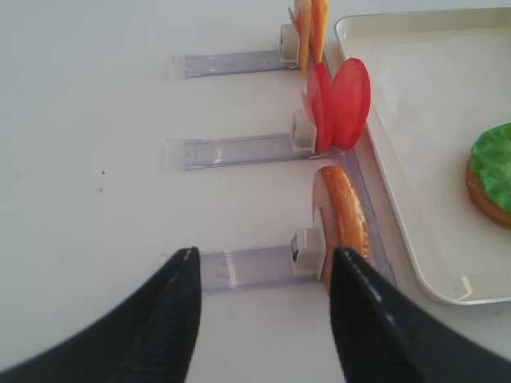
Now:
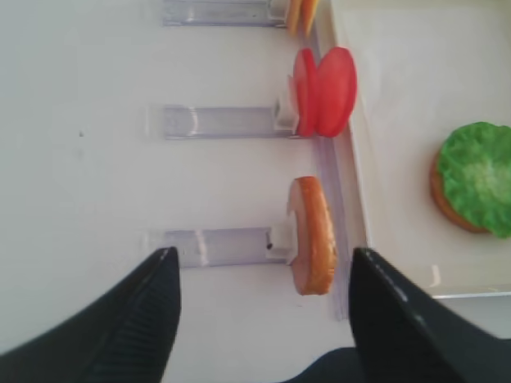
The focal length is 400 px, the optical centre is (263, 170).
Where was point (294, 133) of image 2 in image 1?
[314, 152]
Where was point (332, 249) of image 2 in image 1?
[361, 225]
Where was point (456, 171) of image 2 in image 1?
[494, 170]
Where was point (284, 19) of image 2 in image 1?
[296, 60]
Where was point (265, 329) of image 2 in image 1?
[302, 355]
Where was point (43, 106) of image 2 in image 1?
[72, 150]
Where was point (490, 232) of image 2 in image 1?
out of view
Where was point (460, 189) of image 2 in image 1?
[502, 186]
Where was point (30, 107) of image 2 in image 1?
[60, 152]
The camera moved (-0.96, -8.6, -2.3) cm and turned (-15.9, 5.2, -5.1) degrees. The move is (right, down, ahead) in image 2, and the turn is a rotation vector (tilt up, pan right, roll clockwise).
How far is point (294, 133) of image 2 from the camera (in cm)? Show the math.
In image 1: (314, 152)
Lens distortion: small
Corrected for the turn = (314, 152) rotated by (15.9, -5.2, 5.1) degrees = (285, 40)
Shift in y = 40 − 133 = -93 px
Pixels from centre = 40 − 170 = -130 px
Depth = (focal length × move down − pixels from centre × move ahead) / shift = (400 × (-8.6) − (-130) × (-2.3)) / (-93) = (-3440 − 299) / (-93) = -3739 / (-93) = 40.2 cm
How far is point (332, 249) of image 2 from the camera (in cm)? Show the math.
In image 1: (361, 225)
Lens distortion: small
Corrected for the turn = (361, 225) rotated by (15.9, -5.2, 5.1) degrees = (323, 120)
Shift in y = 120 − 249 = -129 px
Pixels from centre = 120 − 170 = -50 px
Depth = (focal length × move down − pixels from centre × move ahead) / shift = (400 × (-8.6) − (-50) × (-2.3)) / (-129) = (-3440 − 115) / (-129) = -3555 / (-129) = 27.6 cm
